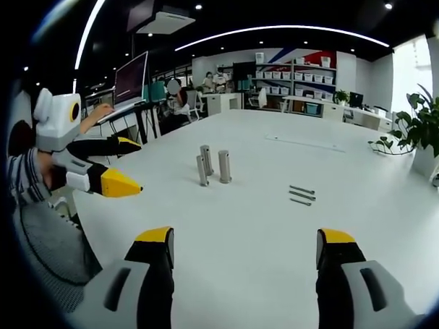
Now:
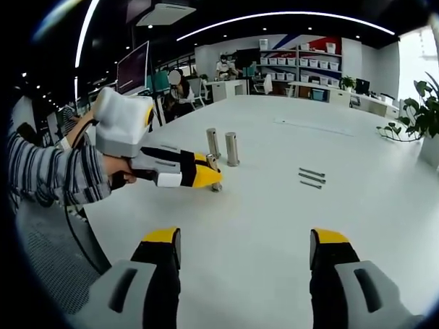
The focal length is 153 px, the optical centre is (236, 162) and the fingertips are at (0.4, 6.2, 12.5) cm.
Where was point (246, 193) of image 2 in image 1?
[237, 210]
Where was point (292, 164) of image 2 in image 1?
[283, 182]
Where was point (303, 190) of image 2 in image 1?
[293, 207]
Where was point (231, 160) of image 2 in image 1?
[223, 177]
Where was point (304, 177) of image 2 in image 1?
[294, 195]
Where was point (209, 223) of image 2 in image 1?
[201, 238]
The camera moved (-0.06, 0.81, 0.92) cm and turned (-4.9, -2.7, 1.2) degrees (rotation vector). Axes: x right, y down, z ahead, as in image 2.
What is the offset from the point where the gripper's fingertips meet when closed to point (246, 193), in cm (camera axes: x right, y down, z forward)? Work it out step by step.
Match in image 1: (237, 210)
Lens distortion: small
With the camera's turn undone = (237, 210) rotated by (4.9, 2.7, -1.2) degrees = (245, 196)
Shift in y = 196 - 193 = 3 px, too small to triangulate
Depth by eye: about 23.4 cm
Right of the camera = (x - centre x) * depth / focal length = (246 - 236) * 23.4 / 153 = 1.5 cm
Down from the camera = (y - centre y) * depth / focal length = (193 - 162) * 23.4 / 153 = 4.7 cm
From the fingertips = (right, down, depth) - fingertips = (1.5, 4.7, 23.4) - (0.4, 6.2, 12.5) = (1.1, -1.5, 10.9) cm
Would closing now pinch that exact spot? no
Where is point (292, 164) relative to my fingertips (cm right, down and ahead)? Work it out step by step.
Match in image 1: (283, 182)
Lens distortion: small
With the camera's turn undone = (283, 182) rotated by (4.9, 2.7, -1.2) degrees = (291, 168)
Shift in y = 168 - 164 = 4 px, too small to triangulate
Depth by eye: about 29.0 cm
Right of the camera: about 11.0 cm
Down from the camera: about 0.3 cm
From the fingertips = (right, down, depth) - fingertips = (11.0, 0.3, 29.0) - (0.4, 6.2, 12.5) = (10.6, -5.9, 16.5) cm
Would closing now pinch that exact spot? no
